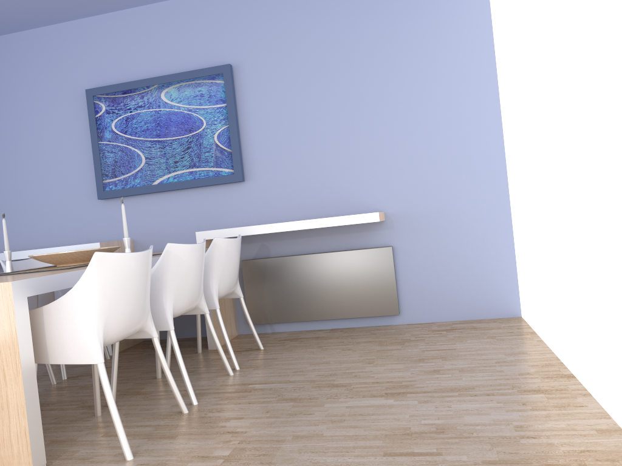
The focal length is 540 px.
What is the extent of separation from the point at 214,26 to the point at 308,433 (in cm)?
328

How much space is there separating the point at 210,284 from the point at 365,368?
41.0 inches

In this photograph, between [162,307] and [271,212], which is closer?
[162,307]

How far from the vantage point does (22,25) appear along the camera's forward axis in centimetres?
446

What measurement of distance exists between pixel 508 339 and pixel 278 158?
2.08m

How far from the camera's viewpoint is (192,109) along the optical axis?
4195 mm

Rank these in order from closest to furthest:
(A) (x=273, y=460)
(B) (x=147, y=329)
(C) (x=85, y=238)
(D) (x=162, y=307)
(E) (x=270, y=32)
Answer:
(A) (x=273, y=460) < (B) (x=147, y=329) < (D) (x=162, y=307) < (E) (x=270, y=32) < (C) (x=85, y=238)

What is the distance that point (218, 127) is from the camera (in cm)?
415

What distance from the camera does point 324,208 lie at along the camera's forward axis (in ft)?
13.4

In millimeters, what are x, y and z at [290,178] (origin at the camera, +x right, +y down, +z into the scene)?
(-156, -421, 4121)

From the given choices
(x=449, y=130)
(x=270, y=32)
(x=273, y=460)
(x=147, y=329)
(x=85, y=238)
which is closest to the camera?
(x=273, y=460)

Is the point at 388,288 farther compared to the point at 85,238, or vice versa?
the point at 85,238

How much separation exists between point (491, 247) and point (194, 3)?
116 inches

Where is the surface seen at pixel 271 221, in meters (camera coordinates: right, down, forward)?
(-0.30, -0.09, 4.17)

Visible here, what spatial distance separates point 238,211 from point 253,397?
190 cm

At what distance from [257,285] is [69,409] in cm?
168

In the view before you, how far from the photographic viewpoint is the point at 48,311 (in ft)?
6.91

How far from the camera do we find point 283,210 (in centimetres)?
414

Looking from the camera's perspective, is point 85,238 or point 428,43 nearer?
point 428,43

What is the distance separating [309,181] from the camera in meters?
4.09

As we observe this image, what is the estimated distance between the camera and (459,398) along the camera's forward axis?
90.4 inches

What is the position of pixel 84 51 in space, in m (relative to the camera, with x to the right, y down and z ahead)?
(-1.87, -1.50, 4.45)

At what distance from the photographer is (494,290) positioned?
384cm
